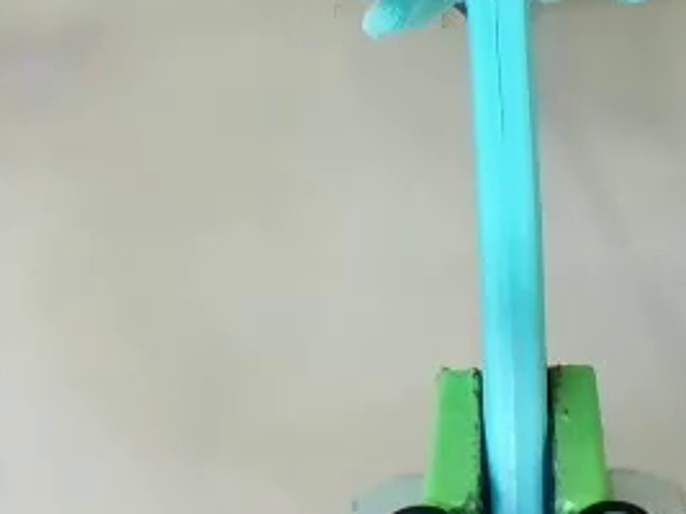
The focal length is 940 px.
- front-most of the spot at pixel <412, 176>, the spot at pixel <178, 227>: the spot at pixel <412, 176>
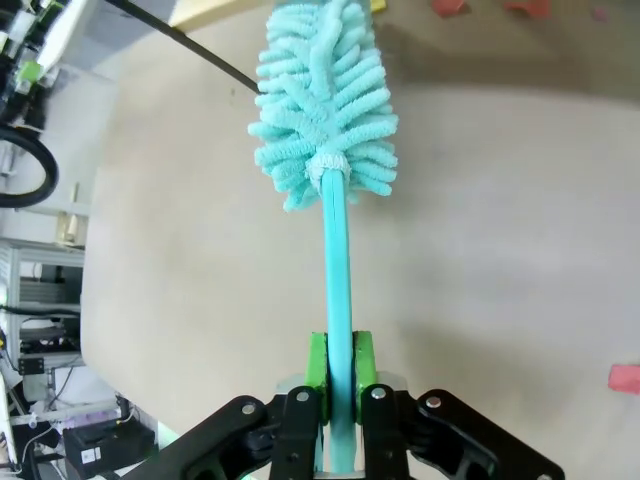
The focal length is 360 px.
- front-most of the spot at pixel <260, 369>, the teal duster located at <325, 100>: the teal duster located at <325, 100>
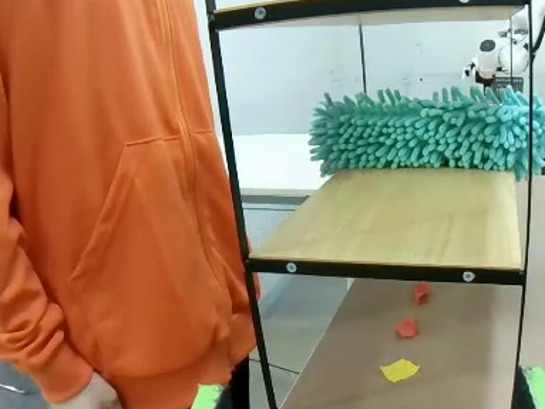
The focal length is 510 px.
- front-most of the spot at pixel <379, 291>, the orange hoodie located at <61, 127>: the orange hoodie located at <61, 127>
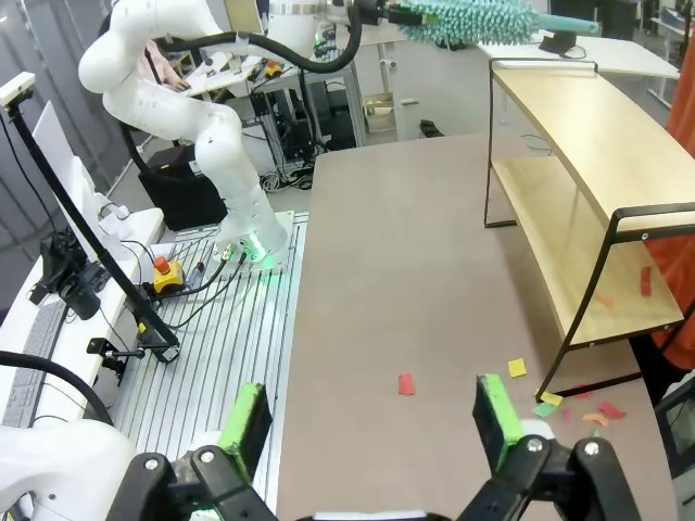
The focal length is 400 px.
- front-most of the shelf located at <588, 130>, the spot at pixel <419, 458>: the shelf located at <588, 130>
